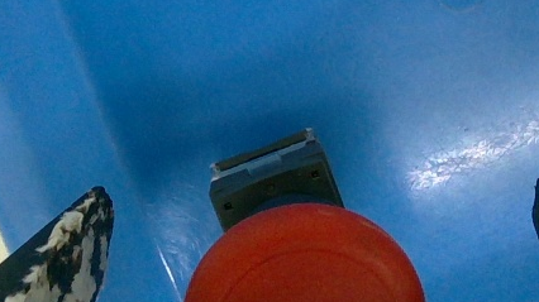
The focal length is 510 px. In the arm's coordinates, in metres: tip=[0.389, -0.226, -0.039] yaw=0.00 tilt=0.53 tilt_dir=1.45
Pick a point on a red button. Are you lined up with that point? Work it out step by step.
Red button: at (304, 291)
Where the gripper would land: (328, 204)
Offset right in the picture ≈ -0.007 m
Offset up in the picture ≈ -0.008 m
Picture right, in the arm's axes = (cos(yaw), sin(yaw)) = (cos(0.00), sin(0.00)) = (1.000, 0.000)
Picture up, in the arm's axes = (-sin(yaw), cos(yaw)) = (0.000, 1.000)
Move = offset right · picture right + offset up · picture up = -0.007 · (1.000, 0.000) + (-0.008) · (0.000, 1.000) = (-0.007, -0.008) m
Goal = tip + move = (0.389, -0.226) + (-0.007, -0.008) = (0.382, -0.234) m
Distance to move = √((-0.007)² + (-0.008)²) = 0.011 m
Lined up (within 0.02 m)? 0.011 < 0.02, so yes
